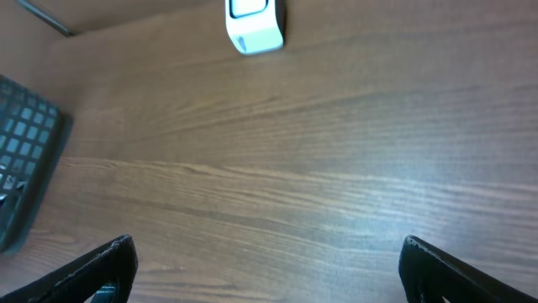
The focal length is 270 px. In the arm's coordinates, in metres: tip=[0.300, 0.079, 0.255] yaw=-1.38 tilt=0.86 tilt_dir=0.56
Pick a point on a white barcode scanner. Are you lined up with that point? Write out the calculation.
White barcode scanner: at (255, 16)
Spot straight below the gripper: (352, 252)
Gap right in the picture ≈ -0.107 m
Gap up in the picture ≈ 0.350 m
Picture right, in the arm's axes = (cos(yaw), sin(yaw)) = (cos(-1.38), sin(-1.38)) = (0.190, -0.982)
Picture up, in the arm's axes = (-sin(yaw), cos(yaw)) = (0.982, 0.190)
Move = gap right * picture right + gap up * picture up = -0.107 * (0.190, -0.982) + 0.350 * (0.982, 0.190) = (0.323, 0.172) m
New position = tip + move = (0.300, 0.079) + (0.323, 0.172) = (0.623, 0.251) m
Distance to move = sqrt(0.323^2 + 0.172^2) = 0.366 m
Lined up (within 0.02 m)? 0.366 >= 0.02, so no
